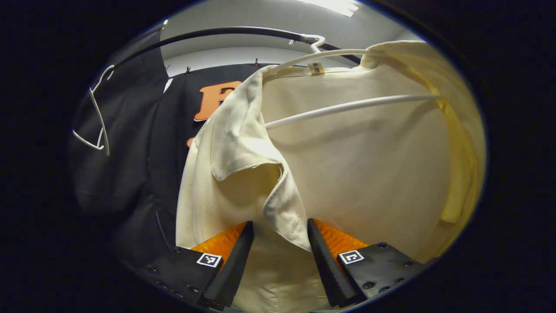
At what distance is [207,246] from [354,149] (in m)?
0.166

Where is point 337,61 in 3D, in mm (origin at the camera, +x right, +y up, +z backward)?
(834, 1540, -1367)

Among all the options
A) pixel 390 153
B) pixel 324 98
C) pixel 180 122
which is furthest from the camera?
pixel 180 122

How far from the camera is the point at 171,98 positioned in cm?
62.7

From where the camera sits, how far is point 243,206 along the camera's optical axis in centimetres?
13.5

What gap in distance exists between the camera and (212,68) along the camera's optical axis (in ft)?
2.337

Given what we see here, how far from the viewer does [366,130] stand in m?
0.122

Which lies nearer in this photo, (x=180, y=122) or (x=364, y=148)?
(x=364, y=148)

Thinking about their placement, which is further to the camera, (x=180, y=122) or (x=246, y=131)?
(x=180, y=122)

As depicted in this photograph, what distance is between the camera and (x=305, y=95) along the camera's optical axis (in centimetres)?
14.4

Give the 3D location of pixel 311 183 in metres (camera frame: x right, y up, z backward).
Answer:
(0.034, -0.029, -0.137)

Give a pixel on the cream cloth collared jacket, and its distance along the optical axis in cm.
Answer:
(356, 165), 12.4 cm

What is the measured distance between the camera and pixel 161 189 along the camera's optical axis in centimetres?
52.6

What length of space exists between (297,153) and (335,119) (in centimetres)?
5.7

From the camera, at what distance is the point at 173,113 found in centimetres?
61.4

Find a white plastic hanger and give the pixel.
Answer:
[347, 104]

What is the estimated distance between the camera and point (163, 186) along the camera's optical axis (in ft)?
1.763

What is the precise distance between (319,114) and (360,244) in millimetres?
140

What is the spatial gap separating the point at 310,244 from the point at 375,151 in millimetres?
123
